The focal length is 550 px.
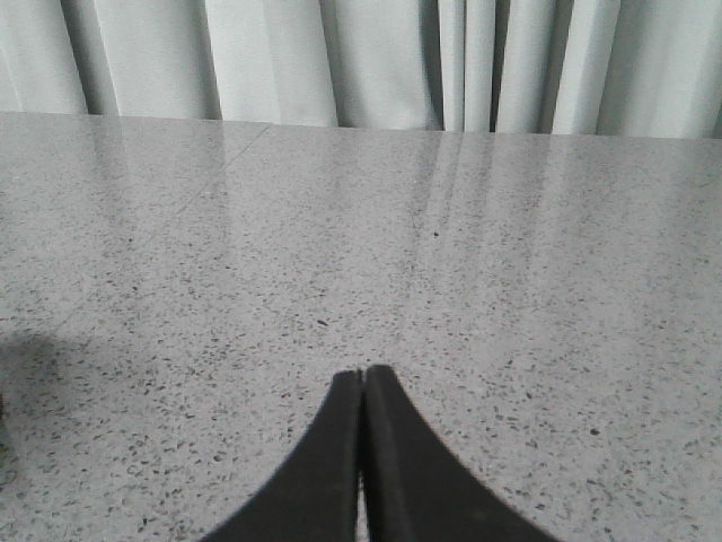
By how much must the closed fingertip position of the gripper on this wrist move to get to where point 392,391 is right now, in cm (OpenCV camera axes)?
(0.4, -0.8, -1.7)

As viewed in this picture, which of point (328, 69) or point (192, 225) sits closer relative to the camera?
point (192, 225)

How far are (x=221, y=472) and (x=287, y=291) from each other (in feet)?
0.388

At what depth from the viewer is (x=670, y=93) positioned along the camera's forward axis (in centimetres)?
57.2

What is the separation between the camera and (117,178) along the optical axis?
447 mm

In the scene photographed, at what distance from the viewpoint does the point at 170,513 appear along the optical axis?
177 mm

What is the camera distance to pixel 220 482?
0.614ft

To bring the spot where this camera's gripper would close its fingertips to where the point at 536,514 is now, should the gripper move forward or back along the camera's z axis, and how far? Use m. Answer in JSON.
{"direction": "forward", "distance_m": 0.061}

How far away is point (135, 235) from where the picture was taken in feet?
1.164

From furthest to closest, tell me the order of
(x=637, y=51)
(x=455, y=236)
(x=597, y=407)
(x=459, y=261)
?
1. (x=637, y=51)
2. (x=455, y=236)
3. (x=459, y=261)
4. (x=597, y=407)

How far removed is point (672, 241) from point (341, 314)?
22.6 centimetres

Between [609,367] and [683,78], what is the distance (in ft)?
1.469

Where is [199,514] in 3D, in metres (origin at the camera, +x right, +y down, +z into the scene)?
(-0.053, 0.081, 0.177)

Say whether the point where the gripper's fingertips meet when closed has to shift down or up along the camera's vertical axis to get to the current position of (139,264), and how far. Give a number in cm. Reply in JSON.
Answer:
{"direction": "up", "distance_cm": 2.9}

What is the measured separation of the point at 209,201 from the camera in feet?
1.336

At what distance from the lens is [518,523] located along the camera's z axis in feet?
0.206

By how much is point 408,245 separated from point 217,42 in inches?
14.85

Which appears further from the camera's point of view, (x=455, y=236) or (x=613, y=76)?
(x=613, y=76)

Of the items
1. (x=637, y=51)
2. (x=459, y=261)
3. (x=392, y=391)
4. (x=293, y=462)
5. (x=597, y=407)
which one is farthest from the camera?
(x=637, y=51)

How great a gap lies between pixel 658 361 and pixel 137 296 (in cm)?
25.4

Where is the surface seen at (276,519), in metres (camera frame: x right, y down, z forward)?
(-0.010, 0.030, 0.065)

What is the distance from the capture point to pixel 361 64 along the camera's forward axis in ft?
2.010

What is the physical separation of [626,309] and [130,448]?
0.778 ft

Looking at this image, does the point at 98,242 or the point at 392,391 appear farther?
the point at 98,242

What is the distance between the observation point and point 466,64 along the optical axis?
1.895 ft

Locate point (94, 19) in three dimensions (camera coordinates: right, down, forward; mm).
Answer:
(-293, -258, 602)

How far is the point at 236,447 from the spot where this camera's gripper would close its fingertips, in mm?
103
